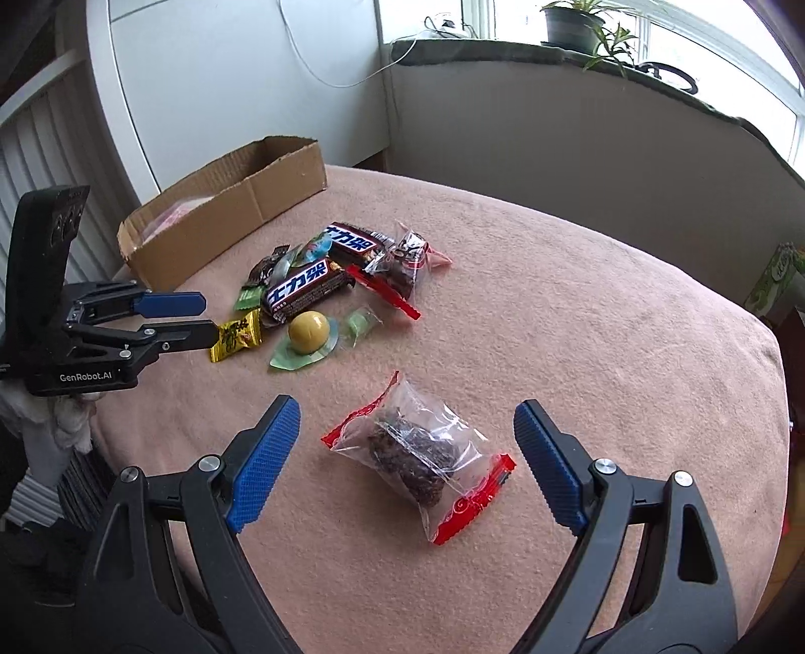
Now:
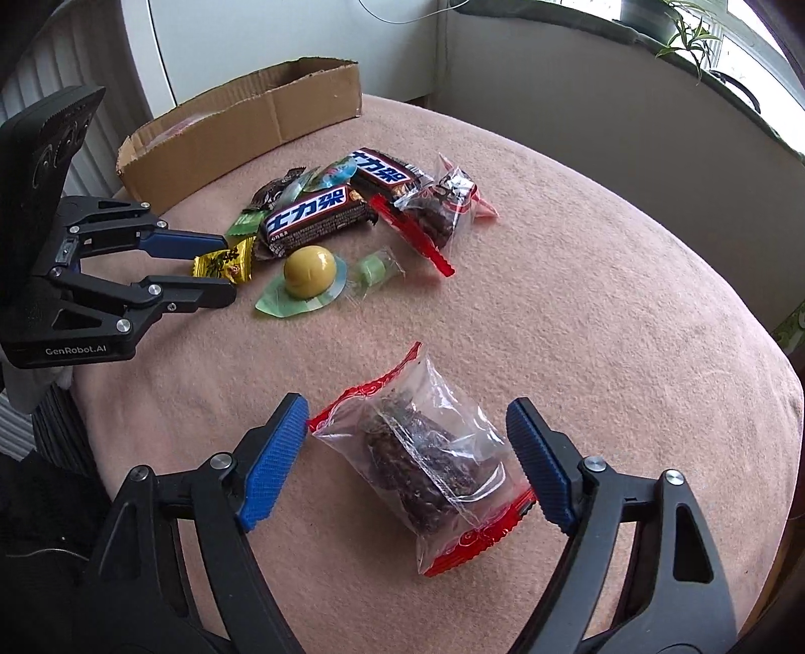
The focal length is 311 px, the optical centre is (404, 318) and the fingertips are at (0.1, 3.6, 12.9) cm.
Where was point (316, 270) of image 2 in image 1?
[314, 330]
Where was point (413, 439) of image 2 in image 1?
[402, 433]
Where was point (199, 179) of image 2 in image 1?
[196, 261]
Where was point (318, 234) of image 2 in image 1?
[310, 301]
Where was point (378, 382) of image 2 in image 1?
[372, 404]
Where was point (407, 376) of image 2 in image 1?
[392, 395]
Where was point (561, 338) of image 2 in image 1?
[514, 350]
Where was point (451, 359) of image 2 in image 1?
[427, 381]
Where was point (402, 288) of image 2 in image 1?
[382, 334]
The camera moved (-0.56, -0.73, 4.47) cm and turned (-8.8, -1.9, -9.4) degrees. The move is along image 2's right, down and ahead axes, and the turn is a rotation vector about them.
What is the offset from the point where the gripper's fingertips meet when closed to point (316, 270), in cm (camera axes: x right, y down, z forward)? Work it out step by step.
Match in image 1: (314, 330)
Lens distortion: small
With the camera's turn undone = (314, 330) rotated by (8.8, 1.9, 9.4) degrees = (327, 268)
Shift in x = 327 − 316 = 11 px
Pixels from centre = 327 − 404 = -77 px
Depth = (focal length × move right − pixels from centre × move ahead) ÷ shift = (311 × (-0.56) − (-77) × 4.47) ÷ 11 = (-174.16 − (-344.19)) ÷ 11 = 170.03 ÷ 11 = 15.5 cm
Right of the camera ≈ -4.6 cm
Down from the camera ≈ -2.5 cm
Offset = (right, down, depth) − fingertips = (-4.6, -2.5, 15.5) − (0.1, 3.6, 12.9) = (-4.7, -6.1, 2.6) cm
Between the fingers? no
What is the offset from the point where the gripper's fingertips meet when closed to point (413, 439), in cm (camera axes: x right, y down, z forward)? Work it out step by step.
Match in image 1: (402, 433)
Lens distortion: small
With the camera's turn undone = (402, 433) rotated by (8.8, 1.9, 9.4) degrees = (398, 380)
Shift in y = 380 − 439 = -59 px
Pixels from centre = 380 − 318 = 62 px
Depth = (focal length × move down − pixels from centre × move ahead) ÷ shift = (311 × (-0.73) − 62 × 4.47) ÷ (-59) = (-227.03 − 277.14) ÷ (-59) = -504.17 ÷ (-59) = 8.5 cm
Right of the camera ≈ 0.3 cm
Down from the camera ≈ 3.5 cm
Offset = (right, down, depth) − fingertips = (0.3, 3.5, 8.5) − (0.1, 3.6, 12.9) = (0.2, -0.1, -4.4) cm
Between the fingers? maybe
